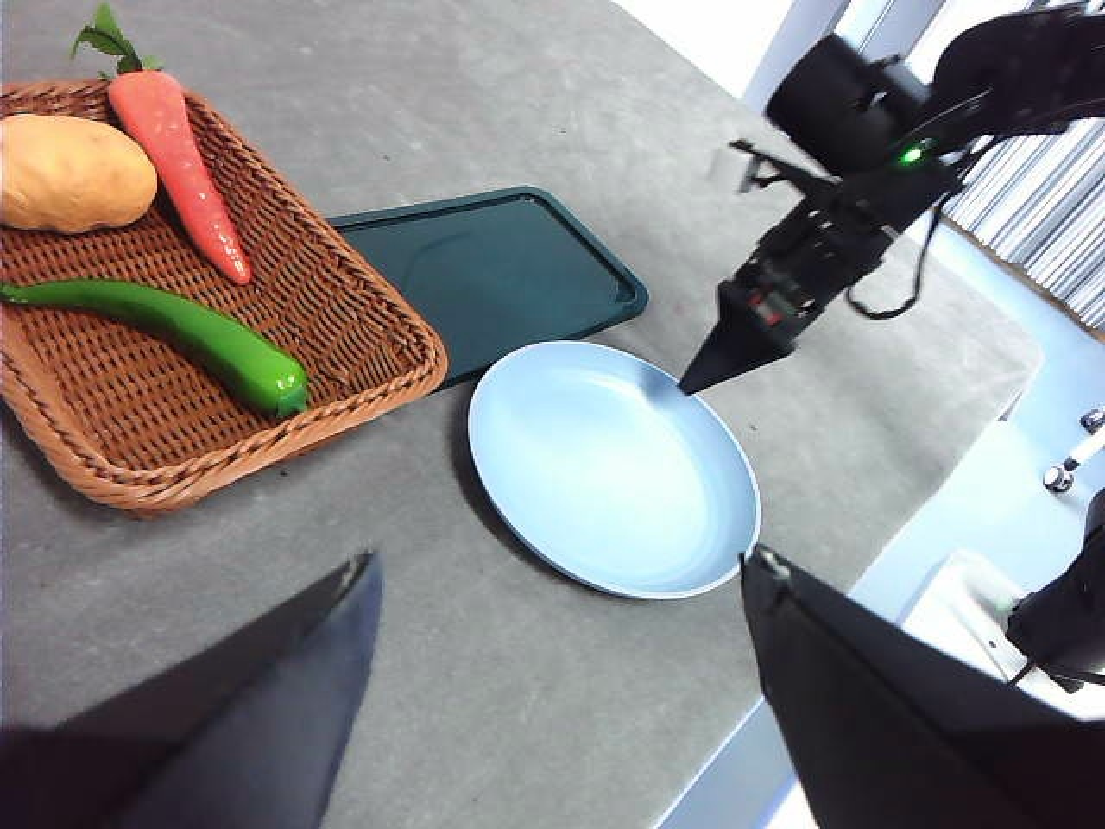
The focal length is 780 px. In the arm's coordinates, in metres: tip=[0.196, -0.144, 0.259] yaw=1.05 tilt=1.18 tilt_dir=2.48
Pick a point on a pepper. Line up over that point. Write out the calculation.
Pepper: at (175, 327)
Going straight down, the gripper lands: below the image
Error right in the image ≈ -0.145 m
Error up in the image ≈ 0.247 m
Image right, in the arm's axes = (cos(yaw), sin(yaw)) = (cos(1.05), sin(1.05)) = (0.498, 0.867)
Image up, in the arm's axes = (-sin(yaw), cos(yaw)) = (-0.867, 0.498)
Move = error right × image right + error up × image up = -0.145 × (0.498, 0.867) + 0.247 × (-0.867, 0.498) = (-0.286, -0.003) m
Target = tip + move = (0.196, -0.144) + (-0.286, -0.003) = (-0.090, -0.147) m
Length of the move = √((-0.286)² + (-0.003)²) = 0.286 m
Lined up before the move (within 0.02 m)? 0.286 ≥ 0.02, so no
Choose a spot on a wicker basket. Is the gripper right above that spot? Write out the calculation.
Wicker basket: at (354, 399)
Going straight down, the gripper lands: below the image
Error right in the image ≈ -0.048 m
Error up in the image ≈ 0.204 m
Image right, in the arm's axes = (cos(yaw), sin(yaw)) = (cos(1.05), sin(1.05)) = (0.498, 0.867)
Image up, in the arm's axes = (-sin(yaw), cos(yaw)) = (-0.867, 0.498)
Move = error right × image right + error up × image up = -0.048 × (0.498, 0.867) + 0.204 × (-0.867, 0.498) = (-0.201, 0.060) m
Target = tip + move = (0.196, -0.144) + (-0.201, 0.060) = (-0.005, -0.084) m
Length of the move = √((-0.201)² + 0.060²) = 0.210 m
Lined up (within 0.02 m)? 0.210 ≥ 0.02, so no
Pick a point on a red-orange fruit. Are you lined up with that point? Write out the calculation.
Red-orange fruit: at (182, 158)
Going straight down, the gripper lands: below the image
Error right in the image ≈ -0.181 m
Error up in the image ≈ 0.366 m
Image right, in the arm's axes = (cos(yaw), sin(yaw)) = (cos(1.05), sin(1.05)) = (0.498, 0.867)
Image up, in the arm's axes = (-sin(yaw), cos(yaw)) = (-0.867, 0.498)
Move = error right × image right + error up × image up = -0.181 × (0.498, 0.867) + 0.366 × (-0.867, 0.498) = (-0.407, 0.025) m
Target = tip + move = (0.196, -0.144) + (-0.407, 0.025) = (-0.211, -0.119) m
Length of the move = √((-0.407)² + 0.025²) = 0.408 m
Lined up (within 0.02 m)? 0.408 ≥ 0.02, so no
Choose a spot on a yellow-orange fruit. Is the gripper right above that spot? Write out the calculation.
Yellow-orange fruit: at (71, 175)
Going straight down, the gripper lands: below the image
Error right in the image ≈ -0.221 m
Error up in the image ≈ 0.317 m
Image right, in the arm's axes = (cos(yaw), sin(yaw)) = (cos(1.05), sin(1.05)) = (0.498, 0.867)
Image up, in the arm's axes = (-sin(yaw), cos(yaw)) = (-0.867, 0.498)
Move = error right × image right + error up × image up = -0.221 × (0.498, 0.867) + 0.317 × (-0.867, 0.498) = (-0.385, -0.034) m
Target = tip + move = (0.196, -0.144) + (-0.385, -0.034) = (-0.189, -0.178) m
Length of the move = √((-0.385)² + (-0.034)²) = 0.386 m
Lined up (within 0.02 m)? 0.386 ≥ 0.02, so no
